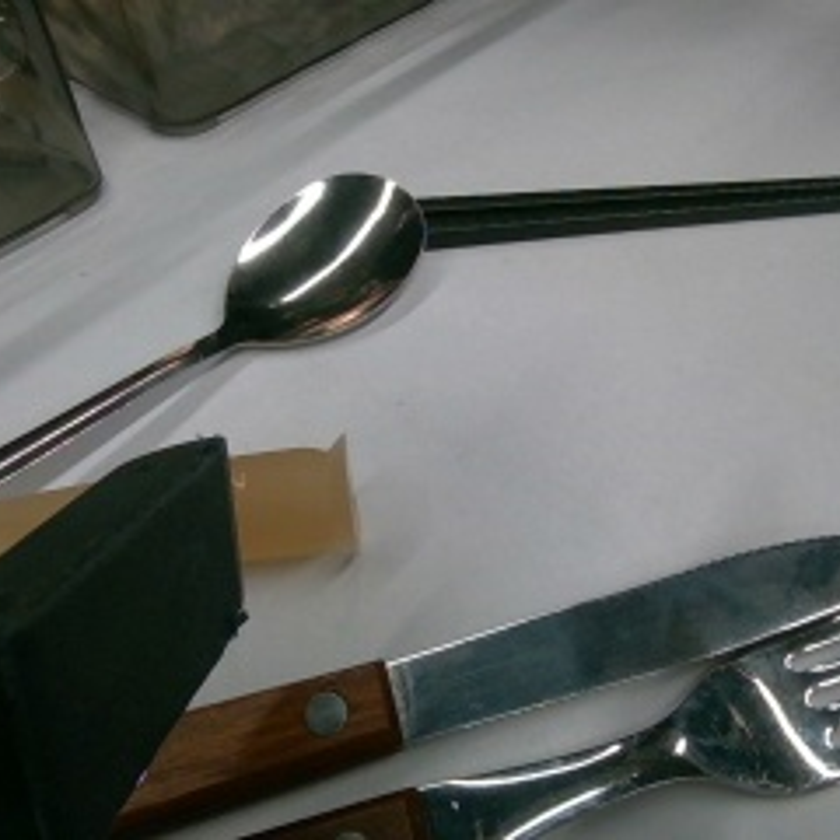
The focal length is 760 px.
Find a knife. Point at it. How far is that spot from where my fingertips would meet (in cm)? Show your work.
Where the fingertips would meet: pixel (583, 471), depth ~ 11.4 cm
Knife: pixel (253, 743), depth ~ 10.7 cm
Forward = object depth - fingertip depth = 10.7 - 11.4 = -0.7 cm
Right of the fingertips ~ -4.7 cm
Down from the fingertips ~ 3.8 cm
Distance = sqrt(forward**2 + right**2 + down**2) = sqrt((-0.7)**2 + (-4.7)**2 + 3.8**2) = 6.1 cm
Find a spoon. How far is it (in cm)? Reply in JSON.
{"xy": [323, 264], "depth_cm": 16.6}
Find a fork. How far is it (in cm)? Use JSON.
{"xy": [771, 715], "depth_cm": 11.9}
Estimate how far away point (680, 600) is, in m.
0.129
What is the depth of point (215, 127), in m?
0.208
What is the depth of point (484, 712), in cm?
11.6
